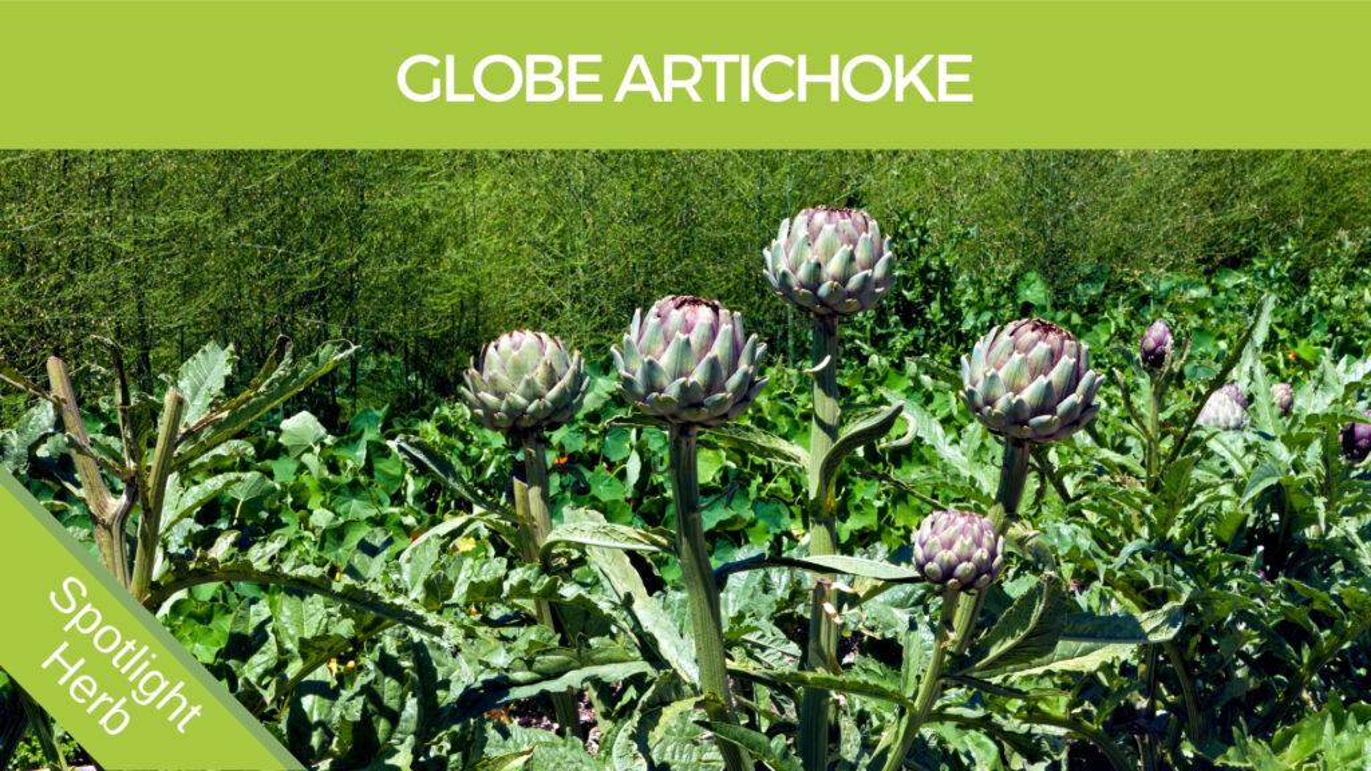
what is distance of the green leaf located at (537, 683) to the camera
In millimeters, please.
1336
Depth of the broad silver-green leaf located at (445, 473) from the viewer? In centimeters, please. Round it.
140
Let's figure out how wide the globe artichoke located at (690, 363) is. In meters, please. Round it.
0.10
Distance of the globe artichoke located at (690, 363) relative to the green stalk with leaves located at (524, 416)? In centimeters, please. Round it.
21
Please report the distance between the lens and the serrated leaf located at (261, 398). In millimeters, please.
1328
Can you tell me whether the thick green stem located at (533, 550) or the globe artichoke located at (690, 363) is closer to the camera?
globe artichoke
